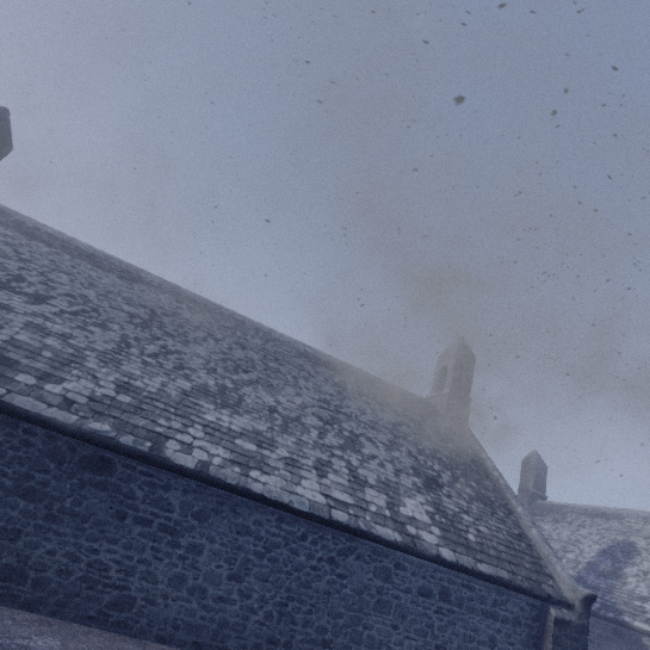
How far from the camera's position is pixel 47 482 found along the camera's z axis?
290 inches

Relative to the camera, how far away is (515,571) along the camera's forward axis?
9904mm

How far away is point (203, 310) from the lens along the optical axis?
1544 cm

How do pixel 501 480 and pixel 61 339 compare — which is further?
pixel 501 480

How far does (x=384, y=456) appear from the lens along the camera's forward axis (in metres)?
11.9

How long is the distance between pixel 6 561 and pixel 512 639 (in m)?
11.1

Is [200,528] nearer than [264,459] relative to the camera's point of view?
Yes

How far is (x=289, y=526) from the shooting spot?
841 cm

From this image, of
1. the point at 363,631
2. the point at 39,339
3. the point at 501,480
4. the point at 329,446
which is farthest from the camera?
the point at 501,480

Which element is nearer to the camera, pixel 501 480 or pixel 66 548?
pixel 66 548

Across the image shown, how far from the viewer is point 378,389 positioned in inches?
649

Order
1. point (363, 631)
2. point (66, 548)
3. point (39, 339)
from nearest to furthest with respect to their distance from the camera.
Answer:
point (66, 548) → point (363, 631) → point (39, 339)

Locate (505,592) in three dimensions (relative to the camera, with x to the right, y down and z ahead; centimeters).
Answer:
(469, 695, 952)

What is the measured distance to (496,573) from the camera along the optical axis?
9.49 metres

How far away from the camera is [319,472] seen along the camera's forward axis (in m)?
9.78

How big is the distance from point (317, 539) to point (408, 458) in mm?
4944

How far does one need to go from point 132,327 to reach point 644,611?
23.4 meters

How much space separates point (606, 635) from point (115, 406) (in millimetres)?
22144

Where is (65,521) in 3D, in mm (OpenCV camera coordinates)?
(-4739, 3637, 7257)

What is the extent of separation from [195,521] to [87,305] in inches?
289

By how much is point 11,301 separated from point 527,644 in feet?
51.5

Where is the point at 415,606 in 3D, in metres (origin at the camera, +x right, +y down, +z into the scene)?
(2.14, 6.59, 8.69)

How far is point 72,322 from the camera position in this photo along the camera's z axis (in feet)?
34.6
